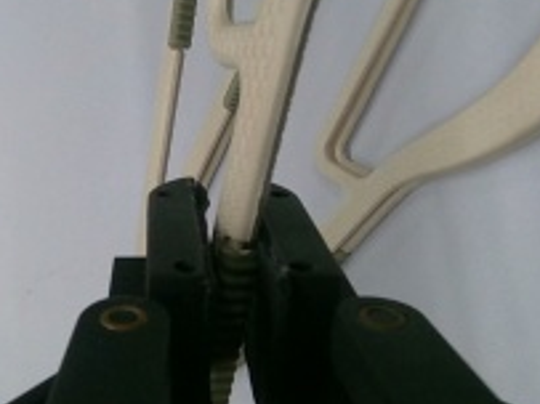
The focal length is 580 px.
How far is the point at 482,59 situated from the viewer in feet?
0.644

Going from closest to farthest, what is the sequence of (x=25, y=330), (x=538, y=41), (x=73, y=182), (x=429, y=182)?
(x=538, y=41)
(x=429, y=182)
(x=73, y=182)
(x=25, y=330)

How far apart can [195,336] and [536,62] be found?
148mm

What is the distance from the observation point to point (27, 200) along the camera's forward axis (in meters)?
0.367

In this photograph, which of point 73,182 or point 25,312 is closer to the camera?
point 73,182

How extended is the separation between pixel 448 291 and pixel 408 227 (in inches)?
0.95

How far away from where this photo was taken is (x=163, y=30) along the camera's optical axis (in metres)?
0.289

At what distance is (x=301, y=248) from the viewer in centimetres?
8.9

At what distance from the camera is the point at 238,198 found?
0.308 ft

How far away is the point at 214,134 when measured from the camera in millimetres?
260

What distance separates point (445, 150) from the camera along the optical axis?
0.653 ft

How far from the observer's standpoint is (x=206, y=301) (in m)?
0.080

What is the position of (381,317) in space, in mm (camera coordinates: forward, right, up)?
(76, 13, -14)

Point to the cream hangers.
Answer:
(285,22)

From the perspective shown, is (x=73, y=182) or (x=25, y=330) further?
(x=25, y=330)

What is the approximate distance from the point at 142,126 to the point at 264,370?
0.753ft

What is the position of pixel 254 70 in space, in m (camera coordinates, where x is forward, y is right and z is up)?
(0.089, -0.003, 0.020)

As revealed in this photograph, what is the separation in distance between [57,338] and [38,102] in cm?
15.4
